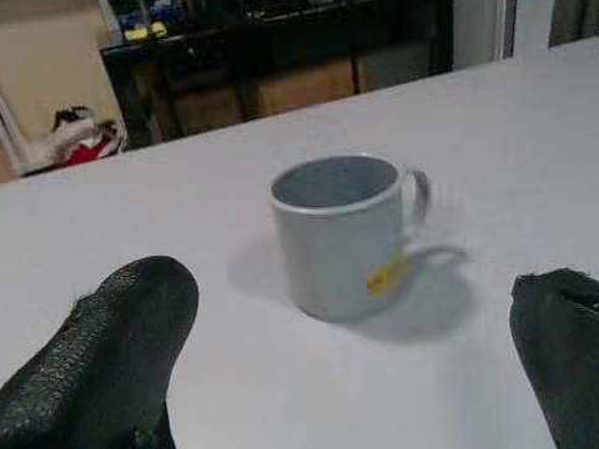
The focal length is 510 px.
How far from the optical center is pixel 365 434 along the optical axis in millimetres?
228

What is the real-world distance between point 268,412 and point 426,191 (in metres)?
0.172

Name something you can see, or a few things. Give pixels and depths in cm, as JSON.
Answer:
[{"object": "grey mug", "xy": [337, 232], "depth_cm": 26.0}]

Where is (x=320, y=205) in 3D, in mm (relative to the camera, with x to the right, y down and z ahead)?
(13, -12, 316)

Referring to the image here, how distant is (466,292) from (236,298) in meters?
0.145

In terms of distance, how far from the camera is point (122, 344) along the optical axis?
0.070 m

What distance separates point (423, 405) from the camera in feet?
0.777

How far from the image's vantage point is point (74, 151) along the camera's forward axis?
154.7cm

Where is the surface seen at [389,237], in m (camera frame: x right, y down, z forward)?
(0.049, 0.007, 0.275)

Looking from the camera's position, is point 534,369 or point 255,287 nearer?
point 534,369

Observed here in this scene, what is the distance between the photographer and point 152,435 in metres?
0.079

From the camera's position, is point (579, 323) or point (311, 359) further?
point (311, 359)

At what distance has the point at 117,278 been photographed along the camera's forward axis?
84mm

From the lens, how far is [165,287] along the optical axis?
8.8cm

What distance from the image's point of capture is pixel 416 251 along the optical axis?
13.78 inches

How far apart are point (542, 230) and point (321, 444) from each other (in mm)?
225
